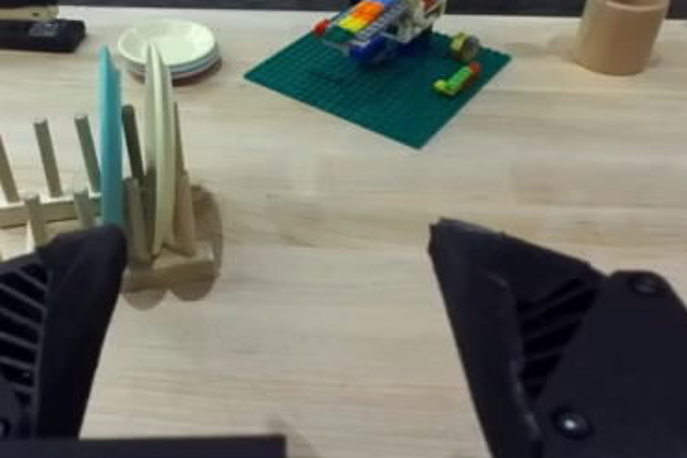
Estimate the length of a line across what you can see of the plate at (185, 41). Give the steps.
True size ~ 8.0 cm
Edge pixels: (119, 44), (215, 44)
Apparent size = 215 - 119 = 96 px
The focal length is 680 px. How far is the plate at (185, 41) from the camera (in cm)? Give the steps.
Depth = focal length * true size / apparent size = 680 * 8.0 / 96 = 56.7 cm
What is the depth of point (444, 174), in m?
0.454
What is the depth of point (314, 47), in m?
0.581
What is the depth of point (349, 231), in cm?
41.2
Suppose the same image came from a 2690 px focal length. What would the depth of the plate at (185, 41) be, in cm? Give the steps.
Depth = focal length * true size / apparent size = 2690 * 8.0 / 96 = 224.2 cm
